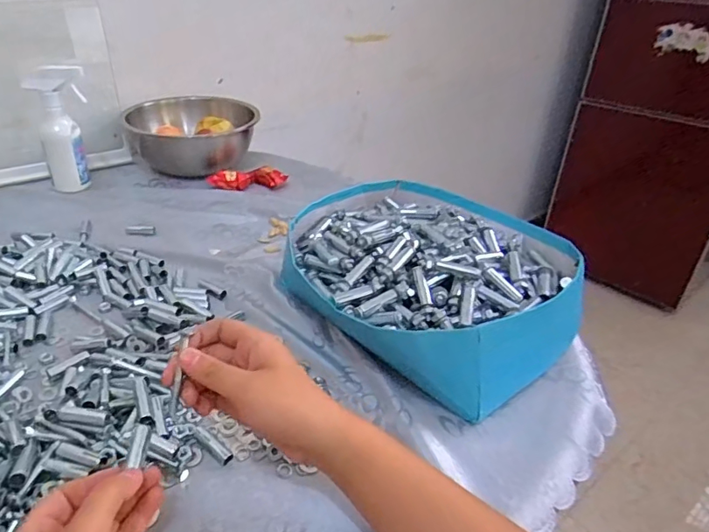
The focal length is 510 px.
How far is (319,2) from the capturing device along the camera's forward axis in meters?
1.115

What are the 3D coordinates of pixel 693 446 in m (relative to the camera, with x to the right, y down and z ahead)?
(0.953, 0.510, 1.535)

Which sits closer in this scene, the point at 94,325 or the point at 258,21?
the point at 94,325

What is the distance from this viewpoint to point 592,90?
1.830 metres

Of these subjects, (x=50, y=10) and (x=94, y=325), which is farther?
(x=50, y=10)

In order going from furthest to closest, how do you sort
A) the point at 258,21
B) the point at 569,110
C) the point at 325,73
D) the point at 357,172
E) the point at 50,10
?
the point at 569,110
the point at 357,172
the point at 325,73
the point at 258,21
the point at 50,10

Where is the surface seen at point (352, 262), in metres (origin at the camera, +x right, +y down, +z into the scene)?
(-0.003, -0.004, 0.503)

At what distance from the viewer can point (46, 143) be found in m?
0.764

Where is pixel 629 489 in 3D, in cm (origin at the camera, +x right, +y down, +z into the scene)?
(69.1, 56.4, 135.8)

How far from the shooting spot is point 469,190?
218.7 cm

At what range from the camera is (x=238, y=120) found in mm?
926

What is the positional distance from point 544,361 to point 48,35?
86.5 cm

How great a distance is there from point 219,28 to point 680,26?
4.228ft

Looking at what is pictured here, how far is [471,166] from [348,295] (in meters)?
1.793

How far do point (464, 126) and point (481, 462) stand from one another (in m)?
1.821

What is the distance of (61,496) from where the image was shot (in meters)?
0.302

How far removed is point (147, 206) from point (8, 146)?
28.4cm

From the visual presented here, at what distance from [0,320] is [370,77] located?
1046 mm

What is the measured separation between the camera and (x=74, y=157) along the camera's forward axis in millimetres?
770

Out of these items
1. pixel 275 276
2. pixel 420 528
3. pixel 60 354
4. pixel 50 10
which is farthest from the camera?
pixel 50 10

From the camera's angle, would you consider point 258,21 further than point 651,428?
No

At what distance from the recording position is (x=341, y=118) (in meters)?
1.292

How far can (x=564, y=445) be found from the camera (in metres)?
0.454
